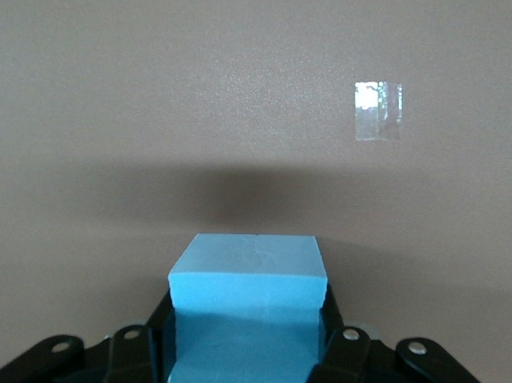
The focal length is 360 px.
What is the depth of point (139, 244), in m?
0.19
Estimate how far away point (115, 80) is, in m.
0.19
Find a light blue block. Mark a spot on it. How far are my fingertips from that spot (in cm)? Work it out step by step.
Where the fingertips would meet: at (250, 301), depth ≈ 16.4 cm
Light blue block: at (248, 291), depth ≈ 13.6 cm
Forward = object depth − fingertip depth = 13.6 − 16.4 = -2.8 cm
Right of the fingertips ≈ 0.1 cm
Down from the fingertips ≈ -1.5 cm
Distance = √(forward² + right² + down²) = √((-2.8)² + 0.1² + (-1.5)²) = 3.2 cm
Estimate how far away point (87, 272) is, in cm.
19.3
